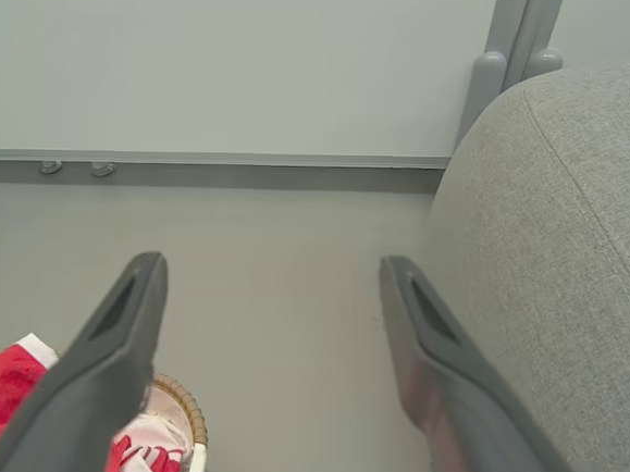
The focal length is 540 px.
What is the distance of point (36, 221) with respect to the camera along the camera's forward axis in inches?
30.27

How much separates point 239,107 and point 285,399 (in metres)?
0.39

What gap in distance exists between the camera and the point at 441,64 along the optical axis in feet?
2.27

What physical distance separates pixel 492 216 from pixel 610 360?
0.14 m

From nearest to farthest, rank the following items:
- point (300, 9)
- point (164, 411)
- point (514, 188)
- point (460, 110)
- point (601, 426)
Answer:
point (601, 426) < point (514, 188) < point (164, 411) < point (300, 9) < point (460, 110)

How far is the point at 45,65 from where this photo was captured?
0.68 metres

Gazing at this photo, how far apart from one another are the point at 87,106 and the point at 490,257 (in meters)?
0.59

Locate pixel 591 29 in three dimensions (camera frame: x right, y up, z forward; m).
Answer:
(0.328, 0.247, 0.669)

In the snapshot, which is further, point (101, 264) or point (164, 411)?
point (101, 264)

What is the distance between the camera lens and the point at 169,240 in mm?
746

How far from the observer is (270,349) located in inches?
24.55

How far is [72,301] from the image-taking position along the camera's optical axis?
0.66 metres

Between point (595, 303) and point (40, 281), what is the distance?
2.121 feet

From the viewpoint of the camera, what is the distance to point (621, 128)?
0.35m

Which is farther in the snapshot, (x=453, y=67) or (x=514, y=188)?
(x=453, y=67)

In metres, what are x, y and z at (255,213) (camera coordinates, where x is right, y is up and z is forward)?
(-0.090, 0.033, 0.796)

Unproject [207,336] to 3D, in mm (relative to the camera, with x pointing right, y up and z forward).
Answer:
(-128, -120, 631)

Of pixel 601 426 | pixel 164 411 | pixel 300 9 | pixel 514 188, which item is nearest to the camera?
pixel 601 426

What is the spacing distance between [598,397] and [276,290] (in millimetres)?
462

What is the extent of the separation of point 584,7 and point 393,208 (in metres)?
0.34

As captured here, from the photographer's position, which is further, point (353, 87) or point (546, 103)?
point (353, 87)

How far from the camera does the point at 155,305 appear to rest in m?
0.10

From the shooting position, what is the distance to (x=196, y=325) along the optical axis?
642mm
